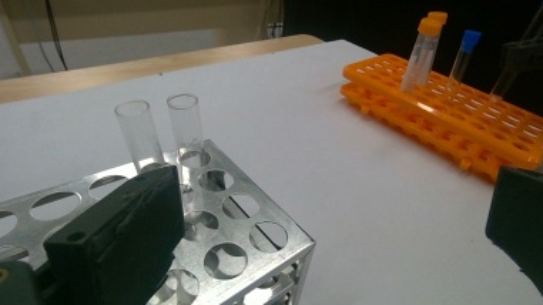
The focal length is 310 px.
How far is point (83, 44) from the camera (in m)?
1.335
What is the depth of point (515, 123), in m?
0.351
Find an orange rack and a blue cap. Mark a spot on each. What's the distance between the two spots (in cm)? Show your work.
Orange rack: pixel (489, 134), depth ≈ 32.0 cm
Blue cap: pixel (471, 39), depth ≈ 32.3 cm
Gap in the image plane ≈ 10.2 cm
Depth gap = 32.3 - 32.0 = 0.3 cm
Straight-line distance = √(gap in the image plane² + depth gap²) = √(10.2² + 0.3²) = 10.2 cm
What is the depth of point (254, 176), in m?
0.290
